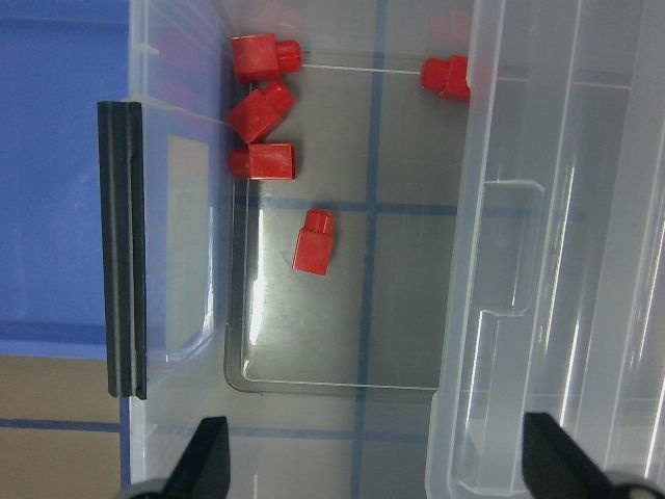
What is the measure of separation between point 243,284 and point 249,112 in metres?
0.16

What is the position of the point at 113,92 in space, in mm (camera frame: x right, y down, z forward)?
(-203, -146, 442)

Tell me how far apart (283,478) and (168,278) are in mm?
288

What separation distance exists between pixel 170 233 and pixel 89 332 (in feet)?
0.70

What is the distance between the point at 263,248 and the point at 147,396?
194 mm

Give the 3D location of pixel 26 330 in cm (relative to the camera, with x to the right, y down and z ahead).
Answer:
(-29.9, 7.6, 46.6)

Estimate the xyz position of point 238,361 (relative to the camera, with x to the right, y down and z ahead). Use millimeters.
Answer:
(-97, 110, 481)

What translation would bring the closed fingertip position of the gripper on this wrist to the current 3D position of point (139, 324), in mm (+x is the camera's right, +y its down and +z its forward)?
(-130, -13, 129)

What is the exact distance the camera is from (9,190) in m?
0.45

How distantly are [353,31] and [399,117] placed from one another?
0.09 m

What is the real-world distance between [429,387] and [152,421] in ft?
0.91

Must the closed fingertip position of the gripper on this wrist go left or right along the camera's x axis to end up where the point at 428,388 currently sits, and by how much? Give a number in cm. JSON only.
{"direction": "right", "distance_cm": 8.2}

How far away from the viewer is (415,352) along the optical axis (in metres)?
0.48

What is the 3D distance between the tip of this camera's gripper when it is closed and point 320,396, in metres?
0.34

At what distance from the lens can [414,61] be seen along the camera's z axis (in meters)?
0.44

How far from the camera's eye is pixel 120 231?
28.0 cm

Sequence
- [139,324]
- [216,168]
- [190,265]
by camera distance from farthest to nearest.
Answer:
[216,168], [190,265], [139,324]

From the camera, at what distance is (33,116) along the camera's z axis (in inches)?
17.49

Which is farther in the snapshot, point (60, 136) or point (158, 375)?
point (60, 136)

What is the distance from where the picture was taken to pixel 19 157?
0.45m

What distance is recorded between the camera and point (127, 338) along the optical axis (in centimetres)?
29.0

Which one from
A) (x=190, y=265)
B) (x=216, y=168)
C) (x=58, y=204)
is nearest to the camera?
(x=190, y=265)

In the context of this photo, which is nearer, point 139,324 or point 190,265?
point 139,324

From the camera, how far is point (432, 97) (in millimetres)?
447

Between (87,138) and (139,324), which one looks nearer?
(139,324)

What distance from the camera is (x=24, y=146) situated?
44.8 cm

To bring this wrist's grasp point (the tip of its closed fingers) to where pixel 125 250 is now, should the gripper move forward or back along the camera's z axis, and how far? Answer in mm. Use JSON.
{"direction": "forward", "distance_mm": 122}
